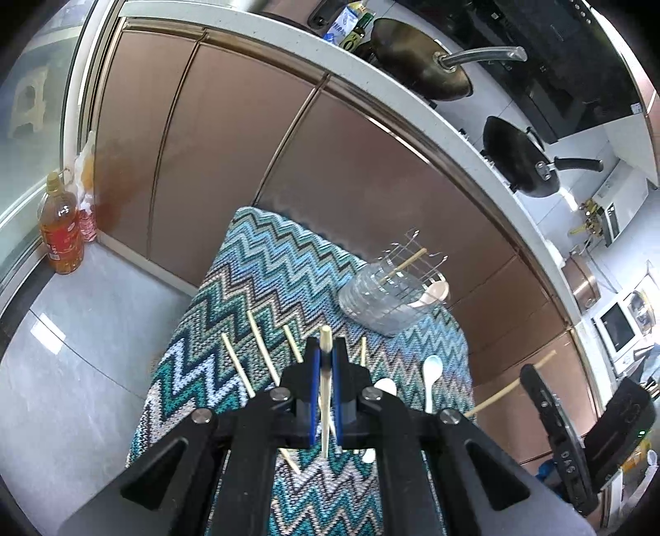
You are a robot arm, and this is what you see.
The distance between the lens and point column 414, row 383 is 0.414 metres.
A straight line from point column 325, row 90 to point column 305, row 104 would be 0.042 metres long.
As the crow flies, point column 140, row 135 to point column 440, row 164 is 0.639 metres.
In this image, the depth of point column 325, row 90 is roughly 0.335 metres.
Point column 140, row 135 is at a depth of 0.389 metres.
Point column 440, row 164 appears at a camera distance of 0.394 metres.
